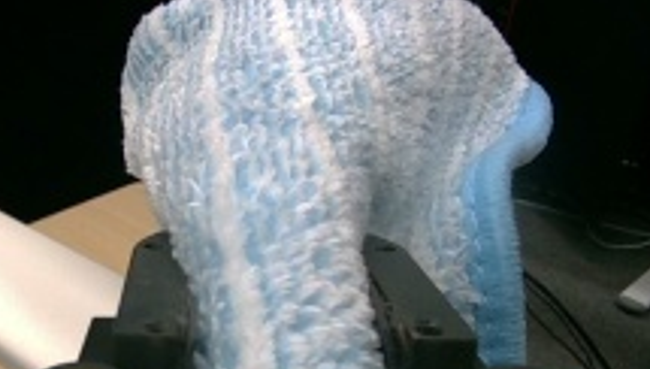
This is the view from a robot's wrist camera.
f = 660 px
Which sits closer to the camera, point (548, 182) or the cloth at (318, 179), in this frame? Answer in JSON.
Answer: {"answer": "cloth at (318, 179)"}
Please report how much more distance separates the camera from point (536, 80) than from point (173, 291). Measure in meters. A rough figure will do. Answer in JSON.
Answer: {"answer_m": 2.1}
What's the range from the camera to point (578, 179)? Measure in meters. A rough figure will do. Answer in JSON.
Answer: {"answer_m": 2.2}
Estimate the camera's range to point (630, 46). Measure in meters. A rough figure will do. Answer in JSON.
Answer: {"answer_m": 2.0}
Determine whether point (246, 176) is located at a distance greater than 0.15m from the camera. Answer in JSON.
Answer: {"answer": false}
